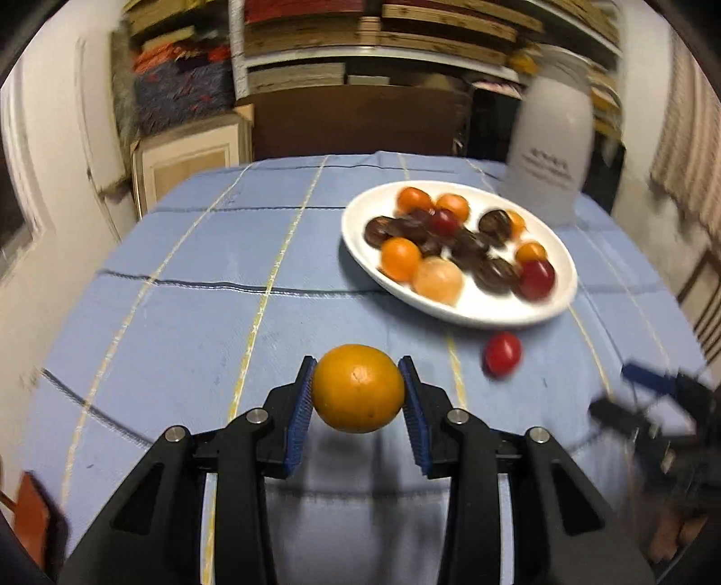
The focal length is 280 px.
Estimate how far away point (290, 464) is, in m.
0.065
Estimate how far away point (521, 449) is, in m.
0.064
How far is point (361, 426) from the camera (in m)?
0.094
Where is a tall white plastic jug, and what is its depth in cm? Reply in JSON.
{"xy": [552, 149], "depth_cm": 28.6}
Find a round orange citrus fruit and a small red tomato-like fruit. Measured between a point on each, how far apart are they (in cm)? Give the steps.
Round orange citrus fruit: pixel (358, 388), depth ≈ 9.3 cm
Small red tomato-like fruit: pixel (502, 353), depth ≈ 17.3 cm
Difference in the image plane ≈ 10.2 cm
Depth difference = 17.3 - 9.3 = 8.0 cm
Straight-line distance = sqrt(difference in the image plane^2 + depth difference^2) = sqrt(10.2^2 + 8.0^2) = 13.0 cm
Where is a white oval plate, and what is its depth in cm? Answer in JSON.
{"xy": [455, 311], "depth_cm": 18.1}
